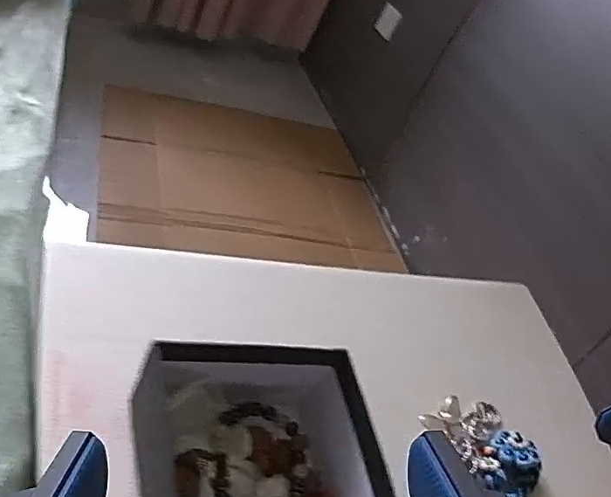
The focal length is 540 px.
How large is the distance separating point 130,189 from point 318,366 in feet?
2.862

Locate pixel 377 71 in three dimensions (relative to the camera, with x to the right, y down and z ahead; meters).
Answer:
(0.202, -0.486, 1.413)

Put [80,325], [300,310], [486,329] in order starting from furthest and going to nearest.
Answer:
[486,329] > [300,310] > [80,325]

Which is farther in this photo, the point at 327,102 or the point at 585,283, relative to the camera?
the point at 327,102

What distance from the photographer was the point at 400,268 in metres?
1.212

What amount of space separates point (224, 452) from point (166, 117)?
3.799ft

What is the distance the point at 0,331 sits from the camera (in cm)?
25.8

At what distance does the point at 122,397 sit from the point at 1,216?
155 mm

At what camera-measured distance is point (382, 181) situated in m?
1.351

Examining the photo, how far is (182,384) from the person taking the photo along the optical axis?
0.242 meters

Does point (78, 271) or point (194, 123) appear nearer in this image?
point (78, 271)

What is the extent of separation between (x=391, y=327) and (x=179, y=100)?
3.748 ft

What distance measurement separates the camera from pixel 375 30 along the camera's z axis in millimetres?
1428

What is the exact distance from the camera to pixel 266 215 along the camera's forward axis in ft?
3.800

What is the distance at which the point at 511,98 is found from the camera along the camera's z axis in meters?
0.987

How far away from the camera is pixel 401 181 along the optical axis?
4.206ft

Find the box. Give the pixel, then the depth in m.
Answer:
(263, 468), 0.251 m

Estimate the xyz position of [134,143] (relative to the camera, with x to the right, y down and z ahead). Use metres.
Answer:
(-0.380, -0.242, 1.156)
